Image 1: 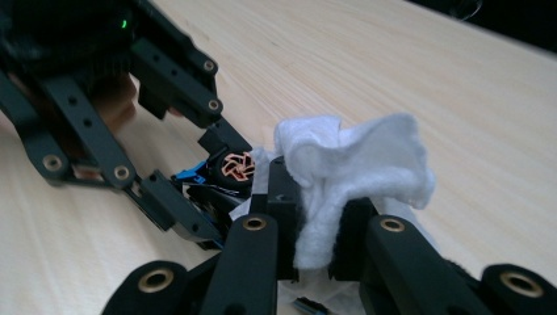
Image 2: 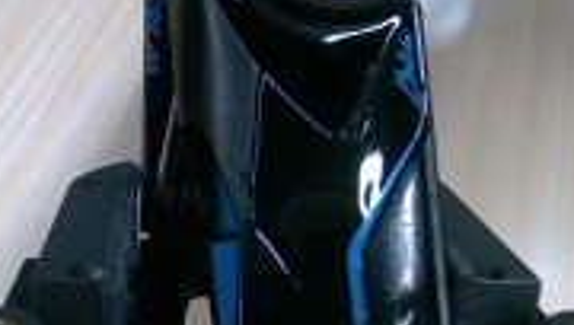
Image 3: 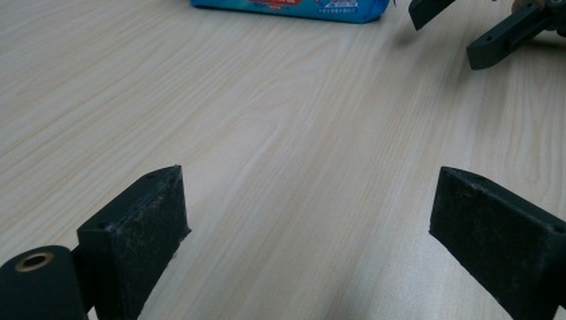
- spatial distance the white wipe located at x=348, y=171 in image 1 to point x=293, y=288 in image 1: 1.5 in
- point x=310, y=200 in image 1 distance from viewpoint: 3.3 in
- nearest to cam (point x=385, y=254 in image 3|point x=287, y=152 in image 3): point x=385, y=254 in image 3
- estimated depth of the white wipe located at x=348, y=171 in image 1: 3.3 in
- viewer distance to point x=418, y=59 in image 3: 9.9 in
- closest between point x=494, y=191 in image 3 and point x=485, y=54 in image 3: point x=494, y=191 in image 3
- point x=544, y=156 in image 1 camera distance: 8.9 in
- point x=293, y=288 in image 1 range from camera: 3.3 in
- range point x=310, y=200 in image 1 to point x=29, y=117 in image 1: 4.2 in
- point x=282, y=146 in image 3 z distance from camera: 7.6 in
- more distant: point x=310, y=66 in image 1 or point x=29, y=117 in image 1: point x=310, y=66 in image 1
